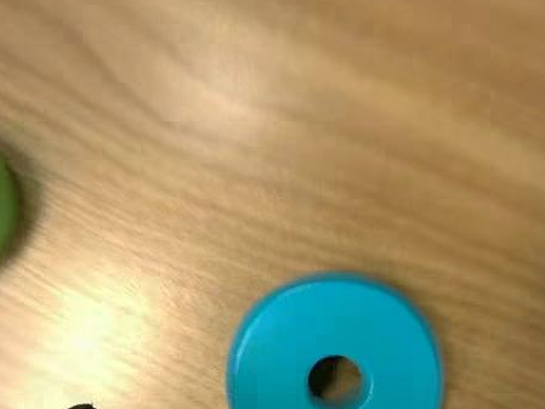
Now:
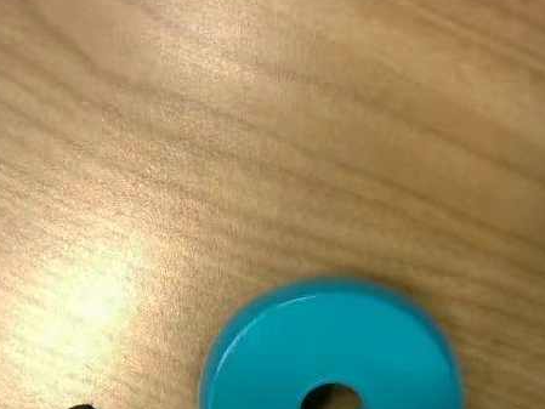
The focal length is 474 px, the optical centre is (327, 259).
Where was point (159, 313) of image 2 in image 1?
[193, 306]
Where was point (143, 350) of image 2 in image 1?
[179, 337]
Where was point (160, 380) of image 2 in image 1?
[192, 363]
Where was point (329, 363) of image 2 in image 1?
[332, 339]
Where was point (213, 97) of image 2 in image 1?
[241, 135]
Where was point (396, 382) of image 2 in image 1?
[385, 356]
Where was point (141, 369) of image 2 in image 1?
[176, 353]
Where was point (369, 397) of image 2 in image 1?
[364, 368]
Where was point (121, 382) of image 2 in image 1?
[159, 366]
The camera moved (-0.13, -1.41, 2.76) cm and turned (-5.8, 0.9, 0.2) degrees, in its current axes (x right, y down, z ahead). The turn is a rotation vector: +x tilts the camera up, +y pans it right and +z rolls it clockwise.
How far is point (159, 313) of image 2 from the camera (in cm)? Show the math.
Match in image 1: (193, 306)
Lens distortion: small
Corrected for the turn = (193, 306) rotated by (5.8, -0.9, -0.2) degrees = (186, 258)
Disparity in y = 258 − 313 = -55 px
Pixels from centre = 258 − 259 = -1 px
Depth = (focal length × move down − pixels from centre × move ahead) / disparity = (474 × (-1.41) − (-1) × 2.76) / (-55) = (-668.34 − (-2.76)) / (-55) = -665.58 / (-55) = 12.1 cm
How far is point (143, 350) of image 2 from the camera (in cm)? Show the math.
Match in image 1: (179, 337)
Lens distortion: small
Corrected for the turn = (179, 337) rotated by (5.8, -0.9, -0.2) degrees = (173, 289)
Disparity in y = 289 − 350 = -61 px
Pixels from centre = 289 − 259 = 30 px
Depth = (focal length × move down − pixels from centre × move ahead) / disparity = (474 × (-1.41) − 30 × 2.76) / (-61) = (-668.34 − 82.8) / (-61) = -751.14 / (-61) = 12.3 cm
